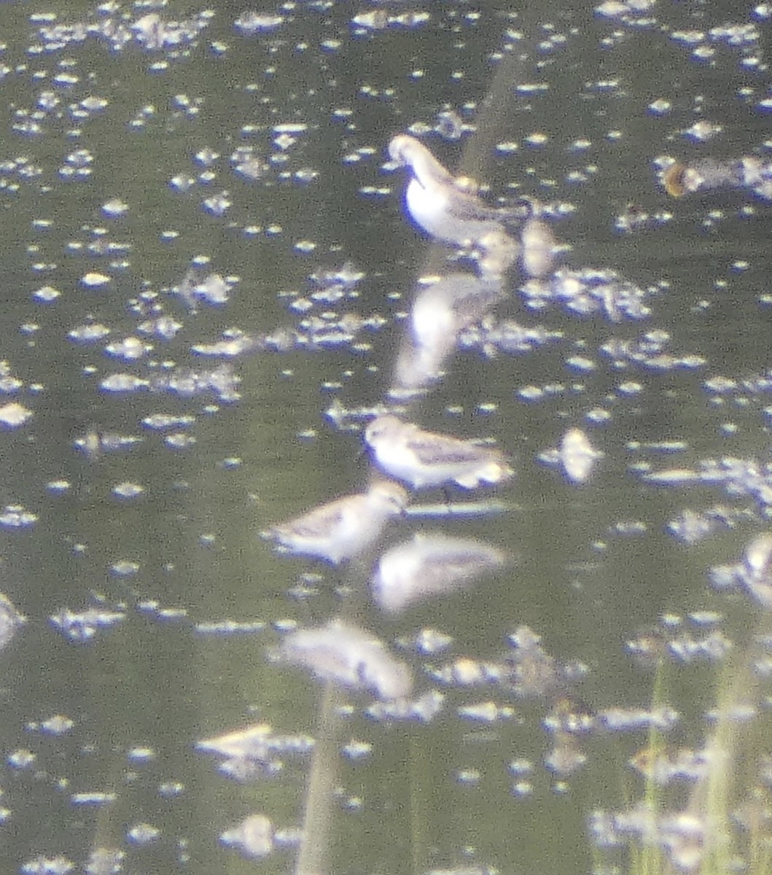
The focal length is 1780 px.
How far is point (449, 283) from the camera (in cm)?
154.3
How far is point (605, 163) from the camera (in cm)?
159.5
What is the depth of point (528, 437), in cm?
146.5
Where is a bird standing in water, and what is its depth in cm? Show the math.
Pixel: (446, 198)
Opposite edges: (388, 153), (506, 232)
Apparent size = sqrt((506 - 388)^2 + (232 - 153)^2) = 142 px
Real size ≈ 12.5 cm
Distance from the camera = focal length * real size / apparent size = 1780 * 12.5 / 142 = 156.7 cm
